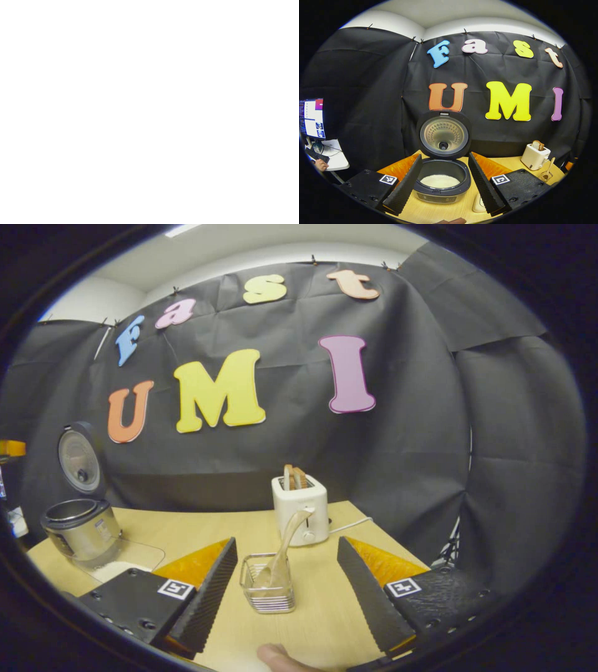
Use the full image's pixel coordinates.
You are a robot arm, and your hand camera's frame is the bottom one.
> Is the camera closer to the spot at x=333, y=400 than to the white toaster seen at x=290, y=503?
no
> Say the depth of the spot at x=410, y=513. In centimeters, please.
approximately 58 cm
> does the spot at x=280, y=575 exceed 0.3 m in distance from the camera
no
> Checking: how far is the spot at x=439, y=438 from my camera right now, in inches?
approximately 23 in
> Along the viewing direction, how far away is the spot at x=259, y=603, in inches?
approximately 8 in
